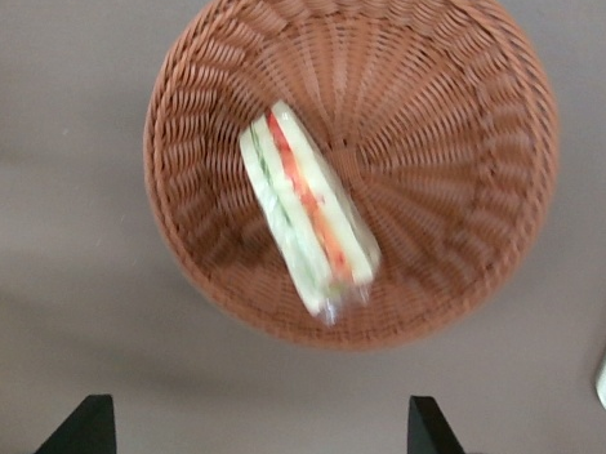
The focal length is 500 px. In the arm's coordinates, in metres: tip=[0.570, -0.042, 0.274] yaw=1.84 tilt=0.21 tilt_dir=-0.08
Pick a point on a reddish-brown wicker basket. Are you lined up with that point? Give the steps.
Reddish-brown wicker basket: pixel (415, 81)
Spot straight below the gripper: (301, 228)
Error right in the picture ≈ 0.081 m
Error up in the picture ≈ 0.087 m
Picture right, in the arm's axes = (cos(yaw), sin(yaw)) = (cos(1.84), sin(1.84)) = (-0.266, 0.964)
Picture up, in the arm's axes = (-sin(yaw), cos(yaw)) = (-0.964, -0.266)
Move = error right * picture right + error up * picture up = 0.081 * (-0.266, 0.964) + 0.087 * (-0.964, -0.266) = (-0.105, 0.055) m
Goal = tip + move = (0.570, -0.042) + (-0.105, 0.055) = (0.465, 0.013) m
Distance to move = sqrt((-0.105)^2 + 0.055^2) = 0.119 m
Lined up (within 0.02 m)? 0.119 >= 0.02, so no
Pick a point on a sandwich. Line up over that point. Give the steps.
Sandwich: pixel (326, 243)
Spot straight below the gripper: (301, 228)
Error right in the picture ≈ 0.017 m
Error up in the picture ≈ -0.007 m
Picture right, in the arm's axes = (cos(yaw), sin(yaw)) = (cos(1.84), sin(1.84)) = (-0.266, 0.964)
Picture up, in the arm's axes = (-sin(yaw), cos(yaw)) = (-0.964, -0.266)
Move = error right * picture right + error up * picture up = 0.017 * (-0.266, 0.964) + (-0.007) * (-0.964, -0.266) = (0.002, 0.018) m
Goal = tip + move = (0.570, -0.042) + (0.002, 0.018) = (0.572, -0.024) m
Distance to move = sqrt(0.002^2 + 0.018^2) = 0.018 m
Lined up already (within 0.02 m)? 0.018 < 0.02, so yes
